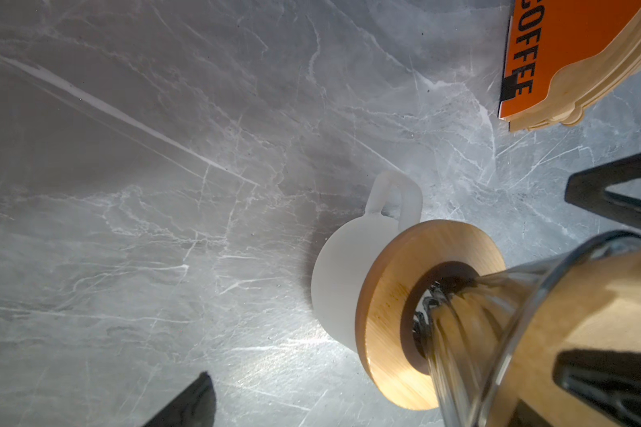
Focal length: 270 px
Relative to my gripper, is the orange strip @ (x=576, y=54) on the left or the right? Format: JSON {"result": "right"}
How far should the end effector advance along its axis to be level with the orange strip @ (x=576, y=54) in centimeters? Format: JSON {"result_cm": 19.2}
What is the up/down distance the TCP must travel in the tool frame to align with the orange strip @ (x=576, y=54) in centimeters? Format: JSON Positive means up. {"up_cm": 11.2}
